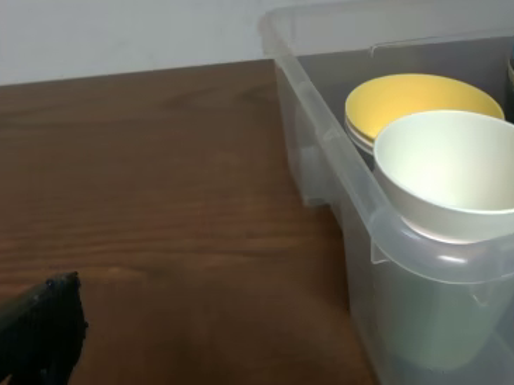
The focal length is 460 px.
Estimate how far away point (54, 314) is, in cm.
8.5
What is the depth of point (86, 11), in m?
0.554
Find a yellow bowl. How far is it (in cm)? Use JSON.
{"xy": [395, 96], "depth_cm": 38.0}
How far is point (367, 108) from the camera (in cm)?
36.4
